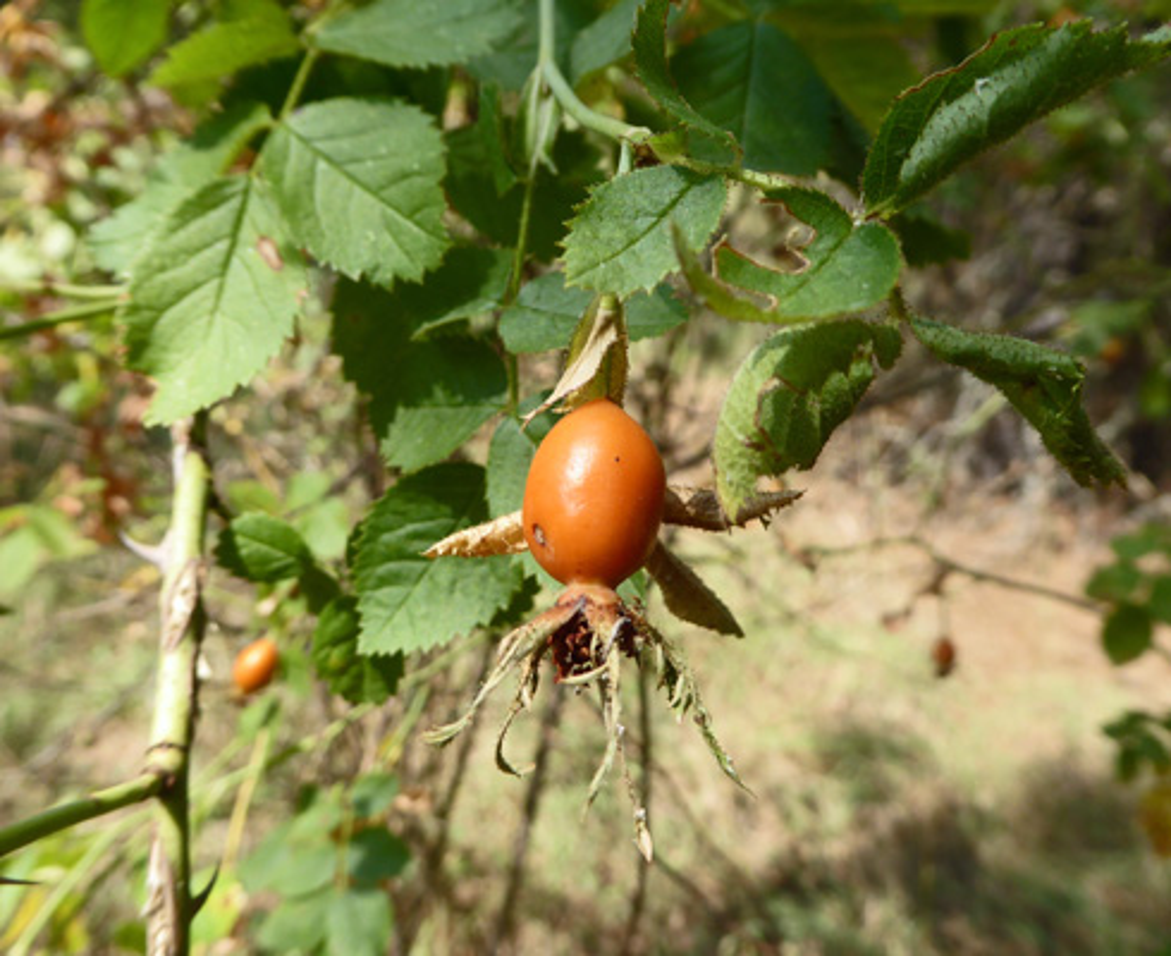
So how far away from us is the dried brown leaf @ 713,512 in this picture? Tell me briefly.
10.5 cm, roughly.

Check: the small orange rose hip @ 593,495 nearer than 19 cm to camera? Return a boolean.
true

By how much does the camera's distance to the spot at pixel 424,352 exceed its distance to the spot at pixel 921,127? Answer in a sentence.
Depth difference is 4.2 cm.

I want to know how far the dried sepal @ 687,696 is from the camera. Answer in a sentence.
The depth is 10.4 cm.

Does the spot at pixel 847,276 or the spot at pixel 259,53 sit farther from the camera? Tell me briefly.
Probably the spot at pixel 259,53.

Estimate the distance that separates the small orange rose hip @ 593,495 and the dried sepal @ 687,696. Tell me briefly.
About 2.1 cm apart.

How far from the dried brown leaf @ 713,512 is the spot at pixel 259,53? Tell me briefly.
Roughly 9.3 cm.

